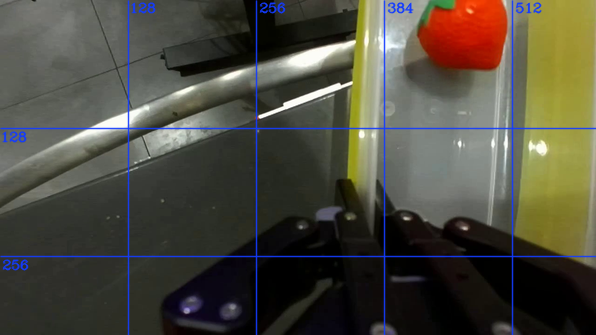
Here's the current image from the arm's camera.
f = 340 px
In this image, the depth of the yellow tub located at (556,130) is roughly 8 in.
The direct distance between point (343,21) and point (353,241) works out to 38 in.
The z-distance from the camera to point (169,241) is 8 in.
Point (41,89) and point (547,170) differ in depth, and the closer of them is point (547,170).
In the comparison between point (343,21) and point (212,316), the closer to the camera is point (212,316).
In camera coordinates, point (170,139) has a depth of 39 in.
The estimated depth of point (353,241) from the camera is 4 in.
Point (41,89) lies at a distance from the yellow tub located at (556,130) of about 49 in.
